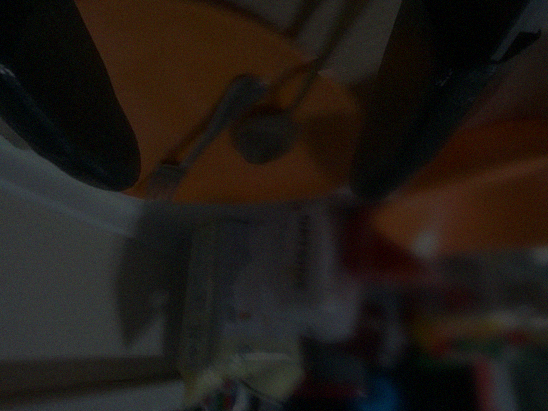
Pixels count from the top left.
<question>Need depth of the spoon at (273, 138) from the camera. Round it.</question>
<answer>Approx. 24 cm.</answer>
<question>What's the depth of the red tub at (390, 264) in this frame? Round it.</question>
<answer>Approx. 34 cm.</answer>
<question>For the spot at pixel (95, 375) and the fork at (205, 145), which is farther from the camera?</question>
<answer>The spot at pixel (95, 375).</answer>
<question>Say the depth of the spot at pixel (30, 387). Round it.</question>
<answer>Approx. 29 cm.</answer>
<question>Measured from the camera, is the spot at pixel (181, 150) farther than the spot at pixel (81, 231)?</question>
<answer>No.</answer>
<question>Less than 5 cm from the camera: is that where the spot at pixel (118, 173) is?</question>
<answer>No.</answer>
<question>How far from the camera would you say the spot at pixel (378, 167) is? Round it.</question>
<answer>Approx. 8 cm.</answer>
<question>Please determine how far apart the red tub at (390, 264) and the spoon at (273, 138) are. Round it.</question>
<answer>Approx. 18 cm.</answer>
